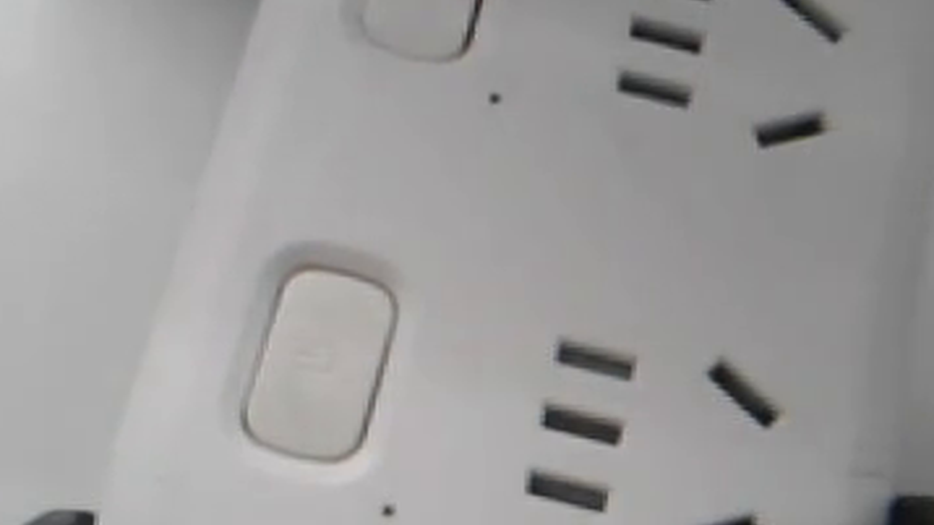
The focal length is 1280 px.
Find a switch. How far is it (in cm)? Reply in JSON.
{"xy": [335, 319], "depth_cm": 11.2}
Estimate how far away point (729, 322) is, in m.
0.115
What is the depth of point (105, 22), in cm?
15.6
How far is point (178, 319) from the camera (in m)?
0.111
